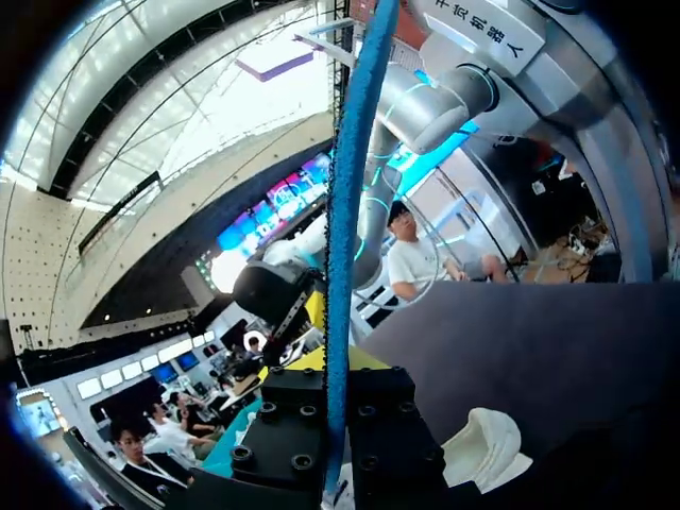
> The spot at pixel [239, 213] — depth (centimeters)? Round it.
601 cm
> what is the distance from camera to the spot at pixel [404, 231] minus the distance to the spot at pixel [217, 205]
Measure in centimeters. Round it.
-390 cm
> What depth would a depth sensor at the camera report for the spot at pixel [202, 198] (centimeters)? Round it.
482 cm
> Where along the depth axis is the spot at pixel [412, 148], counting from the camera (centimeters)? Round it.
34 cm
